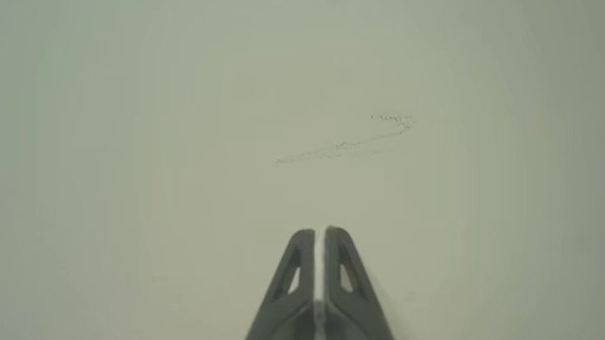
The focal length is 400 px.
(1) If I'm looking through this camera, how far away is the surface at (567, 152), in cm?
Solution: 26.1 cm
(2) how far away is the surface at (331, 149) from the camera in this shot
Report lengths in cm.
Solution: 27.3 cm
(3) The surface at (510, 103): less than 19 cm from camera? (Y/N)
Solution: N
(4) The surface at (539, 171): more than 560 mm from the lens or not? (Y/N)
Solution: N
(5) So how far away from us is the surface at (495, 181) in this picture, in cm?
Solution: 26.3 cm
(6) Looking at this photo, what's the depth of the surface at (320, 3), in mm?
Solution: 299 mm
